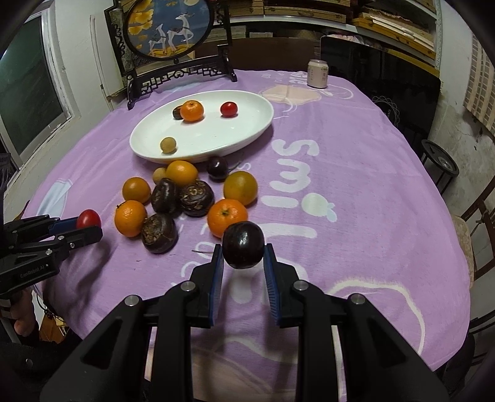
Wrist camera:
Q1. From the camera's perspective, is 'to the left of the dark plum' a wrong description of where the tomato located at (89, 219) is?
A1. no

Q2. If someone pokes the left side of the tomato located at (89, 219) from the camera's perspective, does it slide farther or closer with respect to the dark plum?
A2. closer

